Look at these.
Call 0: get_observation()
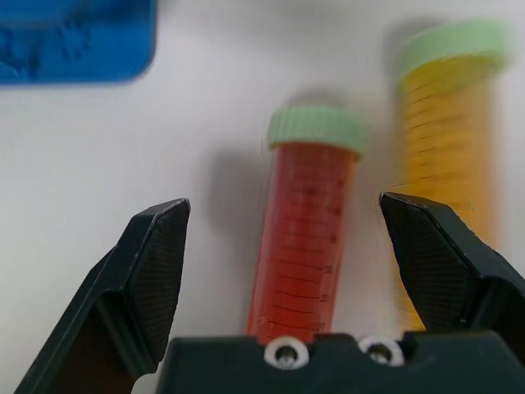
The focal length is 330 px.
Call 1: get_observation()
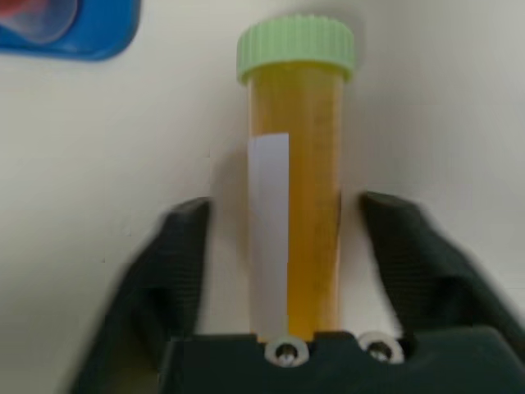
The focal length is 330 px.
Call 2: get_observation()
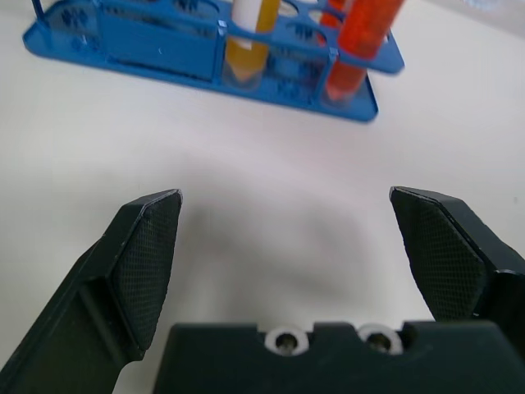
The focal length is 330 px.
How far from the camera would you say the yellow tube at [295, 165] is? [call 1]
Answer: 8.8 centimetres.
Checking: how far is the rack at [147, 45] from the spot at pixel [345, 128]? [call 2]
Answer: 13.7 centimetres.
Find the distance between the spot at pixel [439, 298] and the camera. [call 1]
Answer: 7.0 centimetres.
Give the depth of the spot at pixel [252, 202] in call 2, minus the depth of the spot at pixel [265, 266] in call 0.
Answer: 5.6 centimetres.
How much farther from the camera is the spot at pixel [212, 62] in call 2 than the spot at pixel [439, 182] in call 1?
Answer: 9.6 centimetres.
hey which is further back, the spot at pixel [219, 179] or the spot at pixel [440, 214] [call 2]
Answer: The spot at pixel [219, 179].
